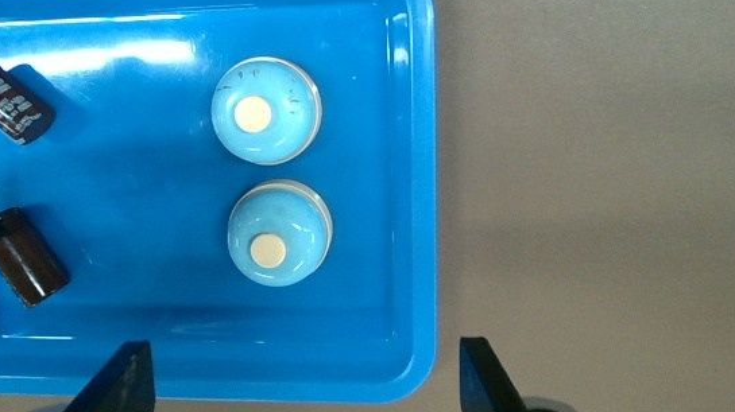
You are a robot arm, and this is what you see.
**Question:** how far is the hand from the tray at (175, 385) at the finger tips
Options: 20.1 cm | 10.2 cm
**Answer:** 20.1 cm

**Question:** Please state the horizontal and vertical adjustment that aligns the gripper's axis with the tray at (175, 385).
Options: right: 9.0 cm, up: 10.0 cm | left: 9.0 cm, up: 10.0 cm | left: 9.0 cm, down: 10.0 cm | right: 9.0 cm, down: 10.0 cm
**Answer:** left: 9.0 cm, down: 10.0 cm

